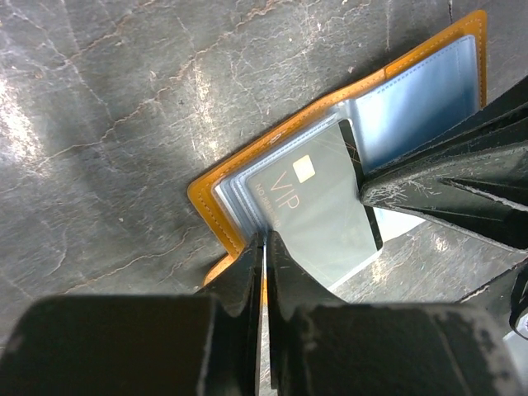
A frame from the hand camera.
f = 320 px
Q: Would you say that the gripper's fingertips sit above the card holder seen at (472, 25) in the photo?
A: No.
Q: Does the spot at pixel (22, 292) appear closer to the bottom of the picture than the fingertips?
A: Yes.
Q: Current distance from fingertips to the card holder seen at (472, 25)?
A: About 14.7 centimeters from the card holder seen at (472, 25).
